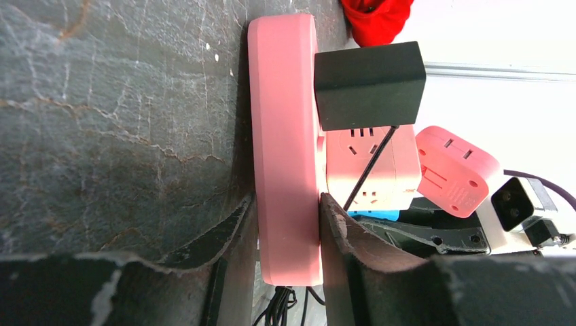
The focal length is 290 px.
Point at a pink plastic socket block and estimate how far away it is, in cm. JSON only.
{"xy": [460, 169], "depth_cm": 18.1}
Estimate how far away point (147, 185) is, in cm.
9.5
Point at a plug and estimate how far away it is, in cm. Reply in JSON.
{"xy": [386, 191], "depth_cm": 19.0}
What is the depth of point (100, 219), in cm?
8.0
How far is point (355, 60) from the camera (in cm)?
14.2
